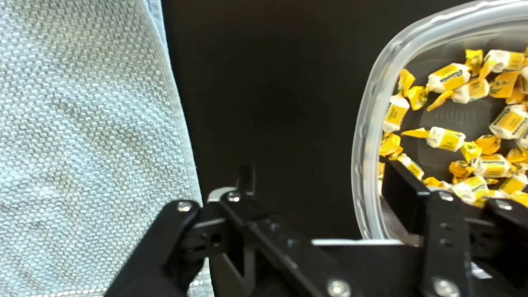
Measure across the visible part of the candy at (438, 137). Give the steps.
True size ≈ 4.0 cm
Edges: (408, 130), (462, 143)
Size in pixels = √((462 - 408)² + (143 - 130)²) = 56 px
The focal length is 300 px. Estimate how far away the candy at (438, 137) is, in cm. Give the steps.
Distance = focal length × true size / size in pixels = 300 × 4.0 / 56 = 21.4 cm
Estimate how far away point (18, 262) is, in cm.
24.5
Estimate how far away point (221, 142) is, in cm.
22.8
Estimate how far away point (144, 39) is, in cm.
19.7
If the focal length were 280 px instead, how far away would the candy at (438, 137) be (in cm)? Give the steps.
Distance = focal length × true size / size in pixels = 280 × 4.0 / 56 = 20.0 cm
